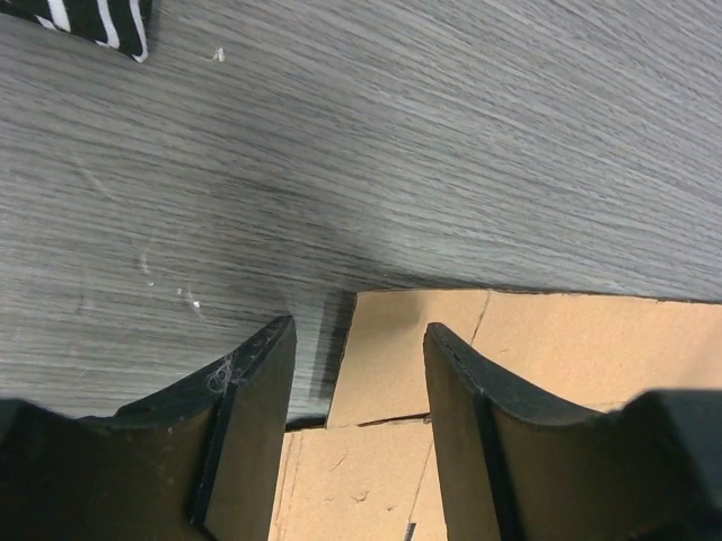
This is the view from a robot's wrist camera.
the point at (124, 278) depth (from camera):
128 millimeters.
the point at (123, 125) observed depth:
115 millimeters.
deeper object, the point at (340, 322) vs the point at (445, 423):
The point at (340, 322).
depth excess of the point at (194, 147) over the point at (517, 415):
56 millimeters.
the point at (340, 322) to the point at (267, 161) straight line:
61 millimeters.
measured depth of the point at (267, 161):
131 millimeters.
